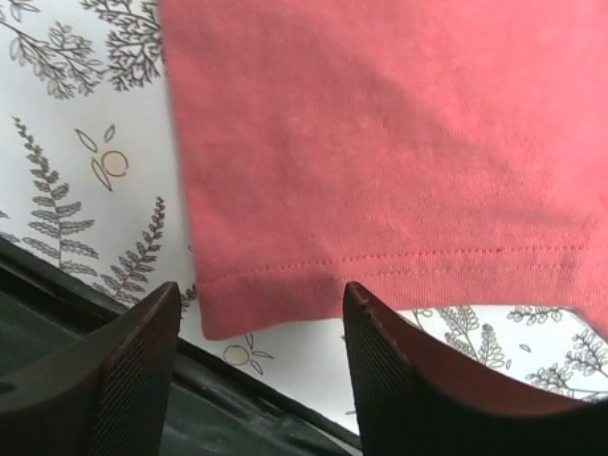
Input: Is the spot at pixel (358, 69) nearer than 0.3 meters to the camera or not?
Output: yes
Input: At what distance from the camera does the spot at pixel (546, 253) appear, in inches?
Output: 6.6
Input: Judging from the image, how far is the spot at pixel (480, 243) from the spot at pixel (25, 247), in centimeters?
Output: 13.7
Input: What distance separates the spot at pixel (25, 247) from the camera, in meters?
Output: 0.148
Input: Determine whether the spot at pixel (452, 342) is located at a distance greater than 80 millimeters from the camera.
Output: yes
